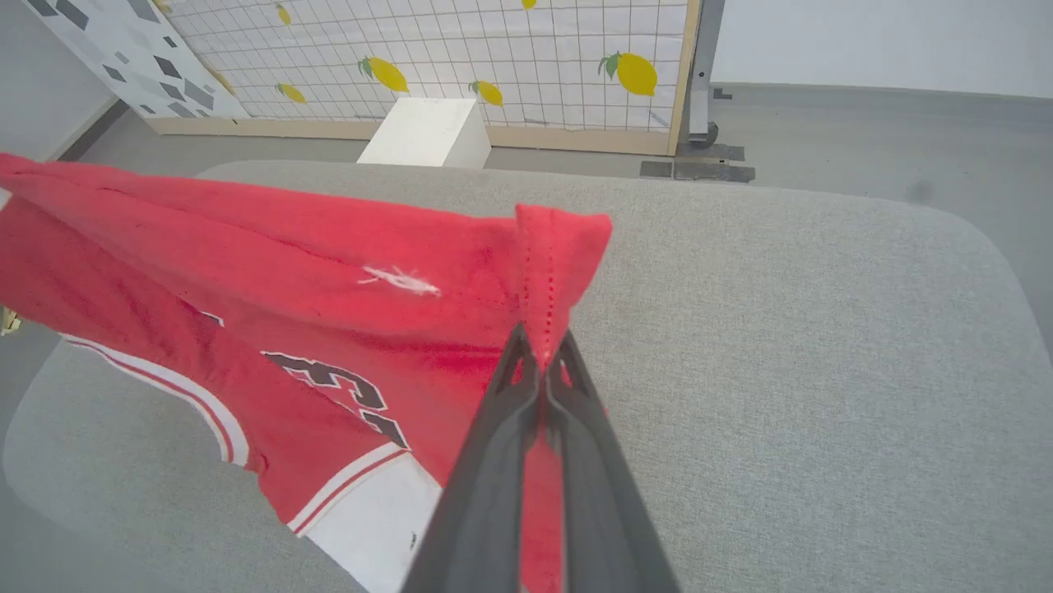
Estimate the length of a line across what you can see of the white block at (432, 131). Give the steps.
Actual span ~ 26.3 cm
Edges: (377, 129), (486, 134)
Apparent span = sqrt((486 - 377)**2 + (134 - 129)**2) = 109 px
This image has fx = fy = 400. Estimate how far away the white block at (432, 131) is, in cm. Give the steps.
Distance from the camera = focal length * actual span / apparent span = 400 * 26.3 / 109 = 96.5 cm
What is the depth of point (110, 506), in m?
0.388
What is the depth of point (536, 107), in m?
0.943
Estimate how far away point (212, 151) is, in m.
1.349
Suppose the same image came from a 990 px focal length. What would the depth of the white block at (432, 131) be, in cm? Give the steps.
Distance from the camera = focal length * actual span / apparent span = 990 * 26.3 / 109 = 238.9 cm
